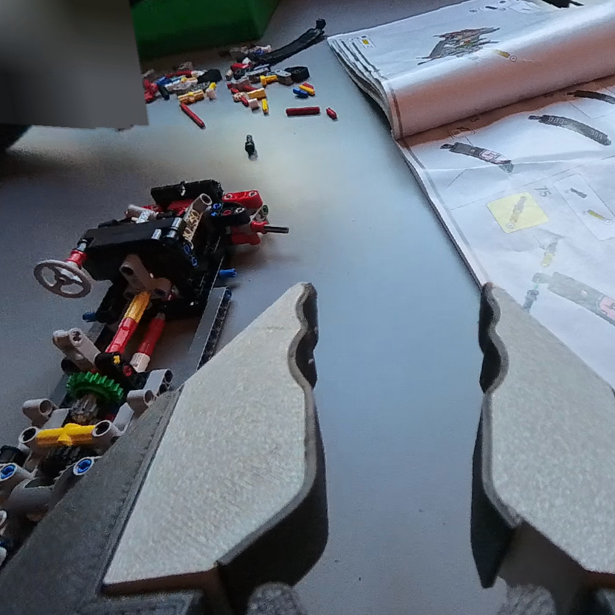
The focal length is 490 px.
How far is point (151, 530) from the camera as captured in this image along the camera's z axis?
2.80 inches

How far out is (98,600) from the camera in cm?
6.4

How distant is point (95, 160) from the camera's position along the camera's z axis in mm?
481

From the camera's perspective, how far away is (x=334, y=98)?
45.0 cm

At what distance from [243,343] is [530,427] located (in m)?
0.06

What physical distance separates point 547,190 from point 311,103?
0.25 m

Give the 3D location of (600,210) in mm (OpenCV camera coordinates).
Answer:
(161, -54, 246)

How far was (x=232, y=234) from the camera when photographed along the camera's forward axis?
1.035ft

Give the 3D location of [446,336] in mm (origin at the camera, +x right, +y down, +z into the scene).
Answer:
(67, 14, 223)

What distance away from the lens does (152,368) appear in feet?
0.88

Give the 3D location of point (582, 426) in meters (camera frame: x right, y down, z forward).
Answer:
(0.048, 0.021, 0.076)

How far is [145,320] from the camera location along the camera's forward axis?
29.4 cm

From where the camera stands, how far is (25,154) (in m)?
0.53

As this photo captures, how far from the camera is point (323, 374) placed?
0.23 meters
